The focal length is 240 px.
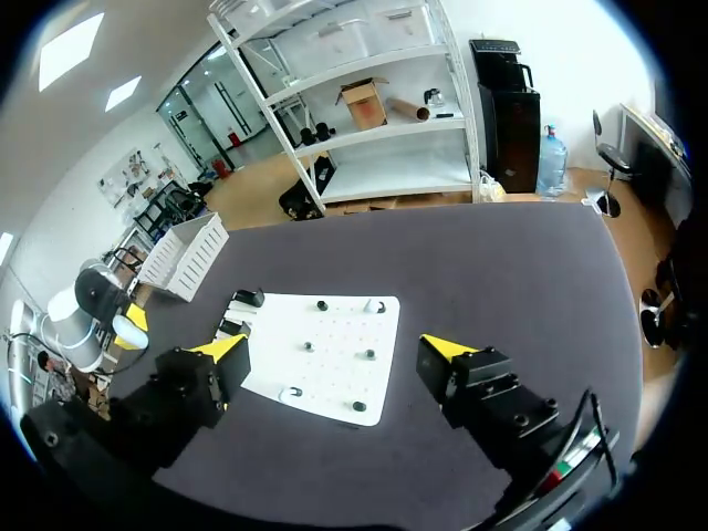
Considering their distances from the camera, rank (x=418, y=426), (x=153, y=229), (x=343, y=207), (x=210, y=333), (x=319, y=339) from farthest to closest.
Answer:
(x=153, y=229) > (x=343, y=207) > (x=210, y=333) > (x=319, y=339) > (x=418, y=426)

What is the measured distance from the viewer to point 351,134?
1215 mm

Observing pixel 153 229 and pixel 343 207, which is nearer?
pixel 343 207

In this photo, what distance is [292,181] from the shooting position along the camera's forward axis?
2.45 metres

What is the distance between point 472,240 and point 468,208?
0.07 meters

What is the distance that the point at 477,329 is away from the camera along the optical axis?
22.2cm

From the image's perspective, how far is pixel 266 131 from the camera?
368.4 cm

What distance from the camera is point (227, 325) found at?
0.33 m

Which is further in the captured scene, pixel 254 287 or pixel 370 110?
pixel 370 110

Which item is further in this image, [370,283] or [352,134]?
[352,134]

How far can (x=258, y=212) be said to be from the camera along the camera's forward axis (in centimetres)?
227.6

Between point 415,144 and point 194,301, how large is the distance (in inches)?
69.45

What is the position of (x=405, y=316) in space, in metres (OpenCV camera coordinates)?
(0.079, 0.071, 0.270)

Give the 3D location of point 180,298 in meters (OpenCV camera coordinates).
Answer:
(-0.377, 0.095, 0.455)

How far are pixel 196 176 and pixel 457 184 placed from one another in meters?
4.58

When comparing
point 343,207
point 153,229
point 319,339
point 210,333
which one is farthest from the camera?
point 153,229

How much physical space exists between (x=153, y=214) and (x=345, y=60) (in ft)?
11.25

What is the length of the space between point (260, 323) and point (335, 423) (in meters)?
0.19

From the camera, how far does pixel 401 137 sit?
1598 millimetres

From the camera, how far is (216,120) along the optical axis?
3.21 m

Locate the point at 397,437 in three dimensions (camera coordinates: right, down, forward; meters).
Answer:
(0.058, 0.182, 0.180)

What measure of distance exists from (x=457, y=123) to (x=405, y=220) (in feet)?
3.27

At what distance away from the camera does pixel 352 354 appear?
25.8 centimetres
